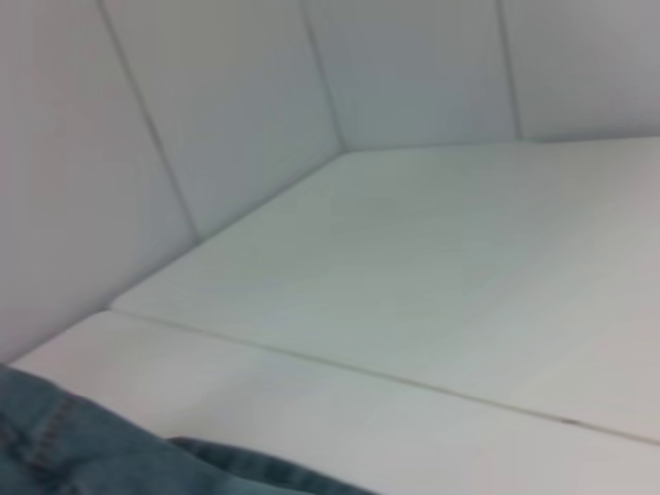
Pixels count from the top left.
(1) How much distance separates the camera from the spot at column 216, row 282, in centimeters?
Solution: 87.4
(2) Estimate depth: the spot at column 302, row 197. (in centimeters)
Solution: 108.9
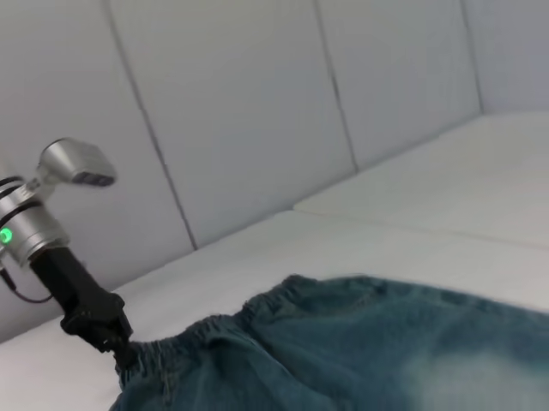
(3) How much distance separates the camera from the spot at column 249, row 14, in centimeters?
Solution: 92.0
(4) Estimate depth: the spot at column 388, row 93. (in centimeters)
Solution: 109.0
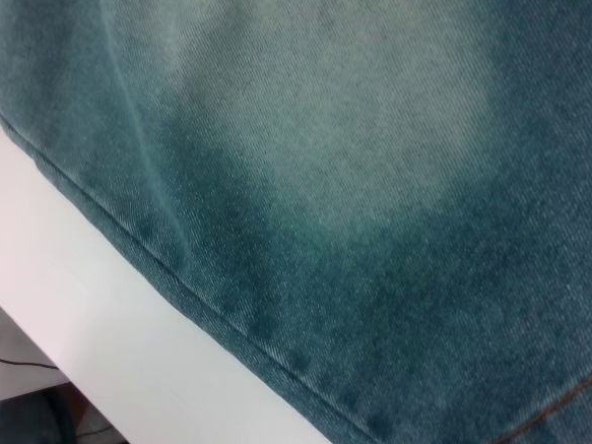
(5) How much distance separates the camera from the spot at column 370, row 430, in centimeters?
Solution: 20.9
(6) Estimate depth: the spot at column 382, row 187. (in centimeters)
Solution: 20.6
